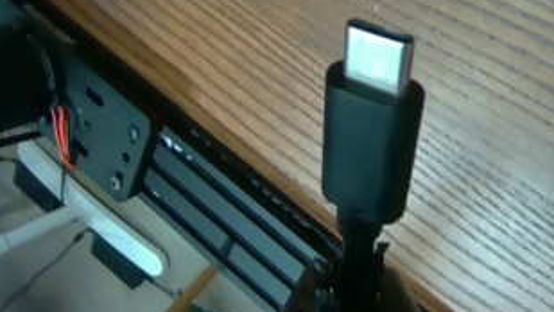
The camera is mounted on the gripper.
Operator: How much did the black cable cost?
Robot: The photo doesn't show a price, so I can't tell what the cable cost.
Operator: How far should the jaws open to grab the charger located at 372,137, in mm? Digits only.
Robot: 14
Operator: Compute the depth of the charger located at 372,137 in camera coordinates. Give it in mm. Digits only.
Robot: 86
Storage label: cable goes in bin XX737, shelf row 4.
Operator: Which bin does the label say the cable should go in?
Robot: The label says the cable should go in bin XX737.
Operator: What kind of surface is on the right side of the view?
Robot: A wood-grain tabletop
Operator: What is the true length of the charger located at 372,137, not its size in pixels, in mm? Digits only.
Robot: 29
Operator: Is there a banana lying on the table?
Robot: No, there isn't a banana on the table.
